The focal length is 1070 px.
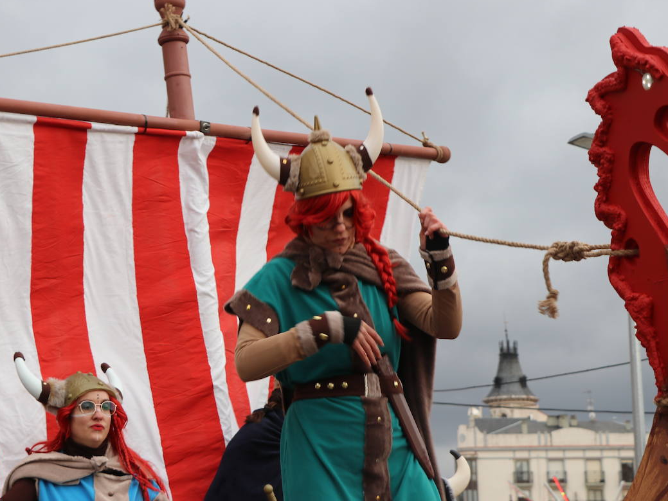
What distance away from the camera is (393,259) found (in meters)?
3.51

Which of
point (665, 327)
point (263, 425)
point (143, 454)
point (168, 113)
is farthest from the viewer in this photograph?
point (168, 113)

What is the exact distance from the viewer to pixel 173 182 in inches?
256

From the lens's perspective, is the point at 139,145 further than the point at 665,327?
Yes

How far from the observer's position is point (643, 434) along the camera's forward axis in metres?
12.2

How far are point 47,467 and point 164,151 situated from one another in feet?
8.25

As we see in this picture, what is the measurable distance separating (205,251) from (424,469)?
3.28 metres

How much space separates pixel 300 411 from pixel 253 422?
1.72 m

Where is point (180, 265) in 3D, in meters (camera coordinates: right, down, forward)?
(-0.90, 0.09, 6.29)

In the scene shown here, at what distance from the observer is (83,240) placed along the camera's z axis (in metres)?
6.07

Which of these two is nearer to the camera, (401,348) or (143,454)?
(401,348)

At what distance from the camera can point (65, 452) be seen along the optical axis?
4.73m

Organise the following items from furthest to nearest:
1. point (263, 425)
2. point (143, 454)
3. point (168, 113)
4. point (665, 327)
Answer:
point (168, 113) → point (143, 454) → point (263, 425) → point (665, 327)

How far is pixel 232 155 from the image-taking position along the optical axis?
22.2 ft

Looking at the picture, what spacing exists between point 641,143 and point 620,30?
370 millimetres

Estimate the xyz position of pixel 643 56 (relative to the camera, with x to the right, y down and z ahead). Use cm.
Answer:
(91, -57, 316)

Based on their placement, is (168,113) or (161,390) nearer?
(161,390)

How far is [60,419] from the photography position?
4.76 metres

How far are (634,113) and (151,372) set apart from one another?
11.6 feet

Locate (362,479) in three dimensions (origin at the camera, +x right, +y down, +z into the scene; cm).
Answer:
(8, 68, 319)

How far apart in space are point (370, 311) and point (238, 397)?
298cm

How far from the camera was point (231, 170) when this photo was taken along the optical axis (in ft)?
22.1

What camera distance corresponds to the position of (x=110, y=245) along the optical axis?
6.14 metres
